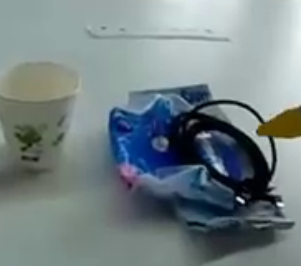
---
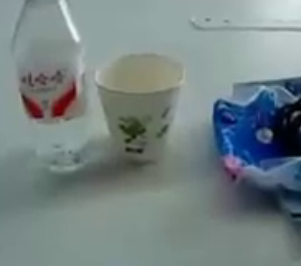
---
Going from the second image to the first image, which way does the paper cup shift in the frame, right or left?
left

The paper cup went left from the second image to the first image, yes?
yes

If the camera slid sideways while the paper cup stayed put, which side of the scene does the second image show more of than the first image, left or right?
left

